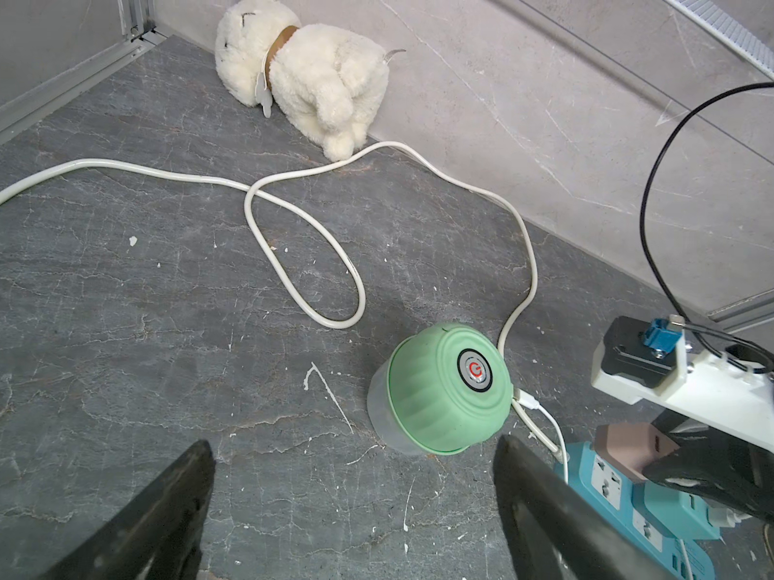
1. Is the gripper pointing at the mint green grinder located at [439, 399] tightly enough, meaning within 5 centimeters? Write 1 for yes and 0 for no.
0
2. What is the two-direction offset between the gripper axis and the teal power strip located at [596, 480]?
24.0 centimeters to the right and 22.8 centimeters down
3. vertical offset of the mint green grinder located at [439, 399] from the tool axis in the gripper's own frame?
8.0 centimeters down
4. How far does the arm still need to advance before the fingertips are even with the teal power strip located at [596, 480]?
14.0 centimeters
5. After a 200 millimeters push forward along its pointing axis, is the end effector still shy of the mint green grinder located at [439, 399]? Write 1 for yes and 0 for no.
0
